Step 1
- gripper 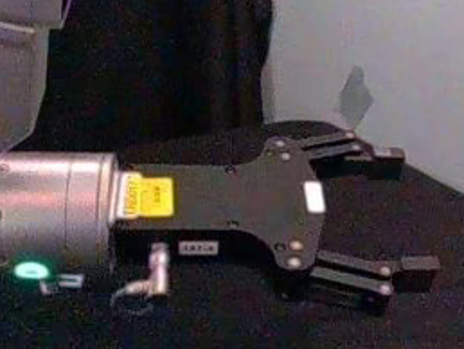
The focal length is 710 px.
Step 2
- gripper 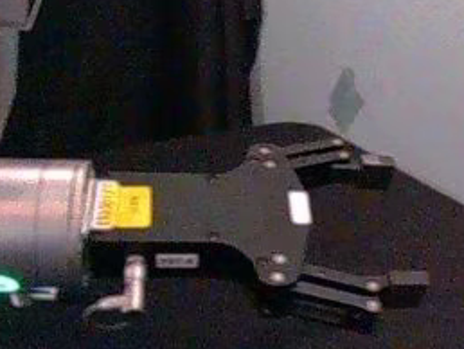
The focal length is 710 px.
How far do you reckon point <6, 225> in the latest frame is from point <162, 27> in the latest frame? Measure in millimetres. 669 mm
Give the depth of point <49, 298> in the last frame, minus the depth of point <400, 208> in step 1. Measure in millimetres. -290 mm
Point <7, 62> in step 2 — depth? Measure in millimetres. 267 mm
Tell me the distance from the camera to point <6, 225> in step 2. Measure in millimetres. 309 mm
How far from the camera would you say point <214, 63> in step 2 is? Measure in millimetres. 947 mm
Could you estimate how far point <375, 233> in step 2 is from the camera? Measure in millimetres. 593 mm
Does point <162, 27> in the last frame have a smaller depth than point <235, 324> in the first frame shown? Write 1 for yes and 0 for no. 0
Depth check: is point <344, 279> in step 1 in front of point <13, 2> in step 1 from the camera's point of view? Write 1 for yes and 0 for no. 0
